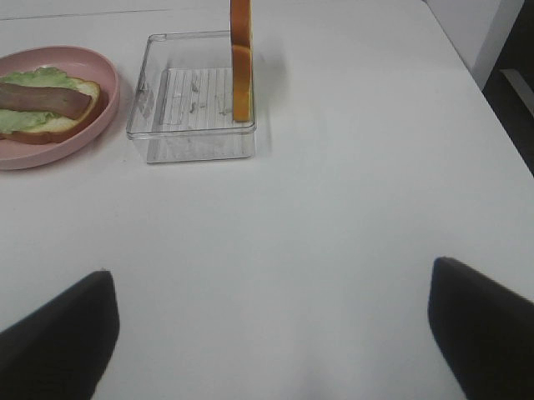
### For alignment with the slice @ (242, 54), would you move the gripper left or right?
left

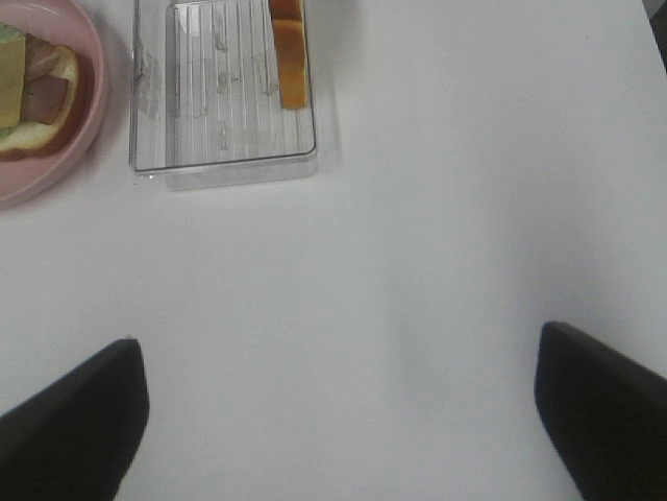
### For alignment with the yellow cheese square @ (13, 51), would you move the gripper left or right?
left

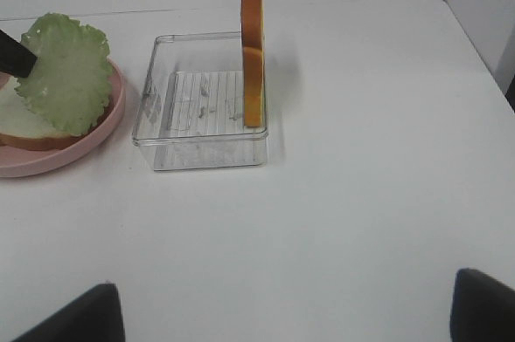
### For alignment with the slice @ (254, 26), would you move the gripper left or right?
left

